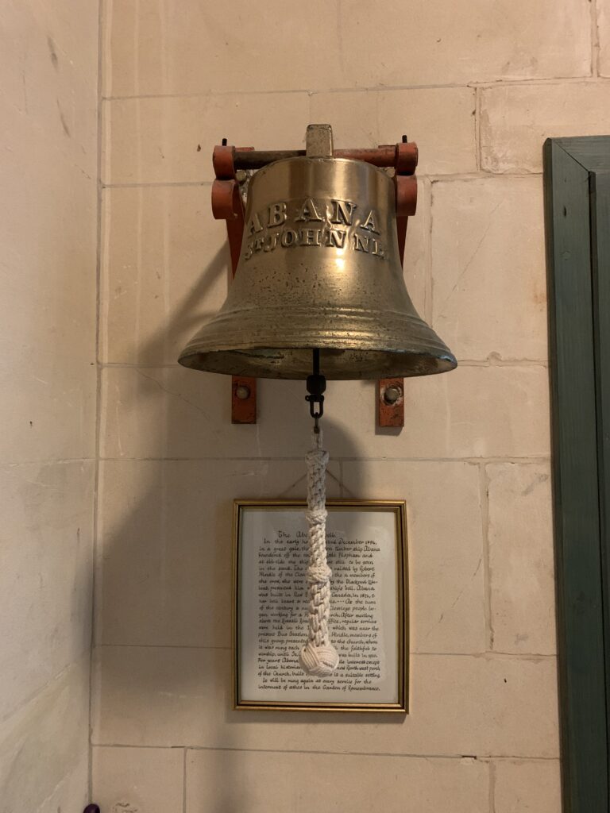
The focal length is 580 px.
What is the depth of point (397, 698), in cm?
94.9
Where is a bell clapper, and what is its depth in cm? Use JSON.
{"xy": [315, 391], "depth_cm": 75.7}
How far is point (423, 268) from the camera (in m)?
0.99
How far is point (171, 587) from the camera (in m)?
0.99
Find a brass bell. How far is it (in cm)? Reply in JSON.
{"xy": [318, 279], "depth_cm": 67.2}
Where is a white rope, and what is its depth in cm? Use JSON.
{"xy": [318, 568], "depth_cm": 78.6}
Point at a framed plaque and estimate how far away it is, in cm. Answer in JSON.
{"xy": [349, 607], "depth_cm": 96.1}
